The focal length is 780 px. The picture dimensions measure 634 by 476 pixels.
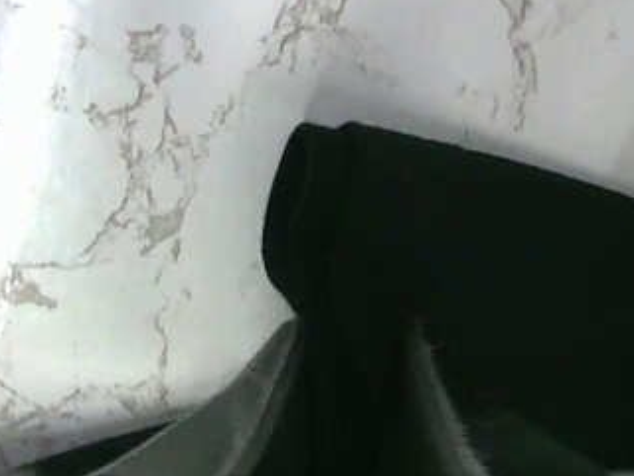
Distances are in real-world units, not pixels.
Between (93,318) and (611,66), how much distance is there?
0.108 meters

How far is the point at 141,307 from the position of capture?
0.150m

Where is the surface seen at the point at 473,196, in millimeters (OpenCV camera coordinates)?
(28, -7, 136)

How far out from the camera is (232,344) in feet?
0.506

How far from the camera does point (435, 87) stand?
0.137m

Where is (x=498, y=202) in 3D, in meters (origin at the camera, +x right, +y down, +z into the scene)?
(0.033, -0.006, 0.136)

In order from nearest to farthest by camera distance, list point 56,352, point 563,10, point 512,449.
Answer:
1. point 512,449
2. point 563,10
3. point 56,352

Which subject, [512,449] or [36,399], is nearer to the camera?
[512,449]

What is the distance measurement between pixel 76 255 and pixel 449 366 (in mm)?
73

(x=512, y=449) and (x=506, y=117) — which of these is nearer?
(x=512, y=449)

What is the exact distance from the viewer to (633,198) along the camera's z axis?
14.2 centimetres

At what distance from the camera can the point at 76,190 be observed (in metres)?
0.141

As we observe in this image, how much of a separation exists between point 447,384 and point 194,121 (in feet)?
0.211

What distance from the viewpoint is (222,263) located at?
0.148 m

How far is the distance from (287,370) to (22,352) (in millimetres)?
63

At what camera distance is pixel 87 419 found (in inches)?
6.25

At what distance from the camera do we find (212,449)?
0.086m

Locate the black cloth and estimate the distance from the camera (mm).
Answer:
(526, 291), 141 mm
